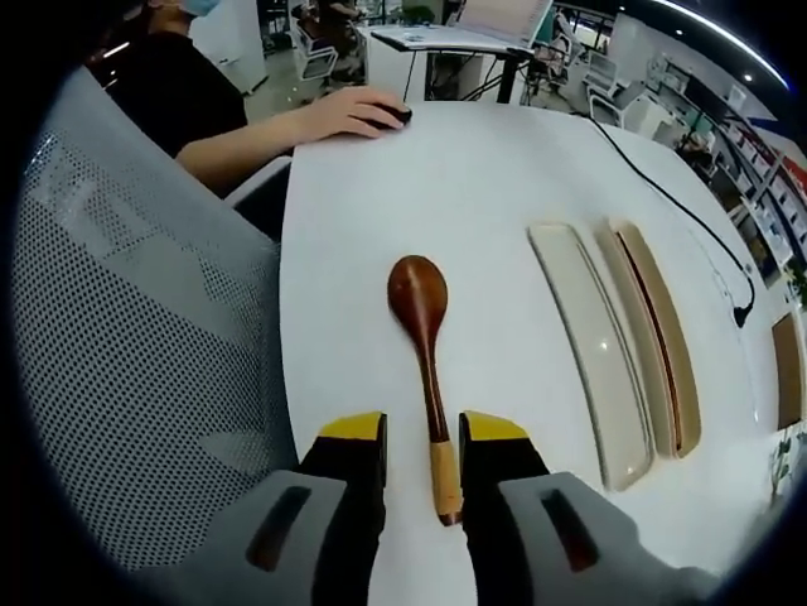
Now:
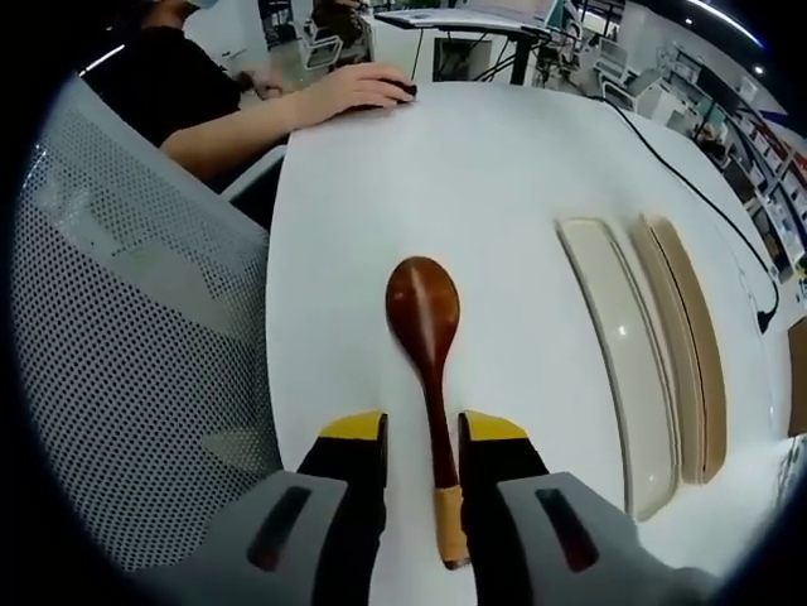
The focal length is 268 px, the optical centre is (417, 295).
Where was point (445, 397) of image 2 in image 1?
[434, 367]
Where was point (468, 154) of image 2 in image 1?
[454, 171]
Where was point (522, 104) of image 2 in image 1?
[506, 122]
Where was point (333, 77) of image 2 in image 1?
[333, 98]
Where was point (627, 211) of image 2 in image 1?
[594, 216]
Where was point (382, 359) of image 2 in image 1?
[382, 336]
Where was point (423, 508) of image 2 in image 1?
[417, 464]
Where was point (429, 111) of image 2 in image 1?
[421, 130]
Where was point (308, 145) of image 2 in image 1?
[312, 159]
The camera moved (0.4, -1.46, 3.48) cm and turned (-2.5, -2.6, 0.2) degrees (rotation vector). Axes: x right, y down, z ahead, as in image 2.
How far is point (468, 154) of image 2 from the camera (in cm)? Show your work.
Match in image 1: (454, 171)
Lens distortion: too large to triangulate
Depth by eye ≈ 22.2 cm
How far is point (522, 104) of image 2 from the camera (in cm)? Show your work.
Match in image 1: (506, 122)
Lens distortion: too large to triangulate
Depth by eye ≈ 29.3 cm
